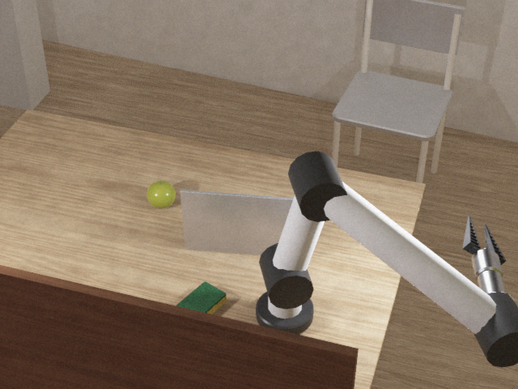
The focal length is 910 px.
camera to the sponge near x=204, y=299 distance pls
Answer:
Depth: 7.4 feet.
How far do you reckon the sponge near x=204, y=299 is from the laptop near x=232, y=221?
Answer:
Around 0.7 feet.
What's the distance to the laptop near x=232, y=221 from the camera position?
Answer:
I'd estimate 7.7 feet.
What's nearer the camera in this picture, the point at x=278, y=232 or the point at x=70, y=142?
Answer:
The point at x=278, y=232 is closer.
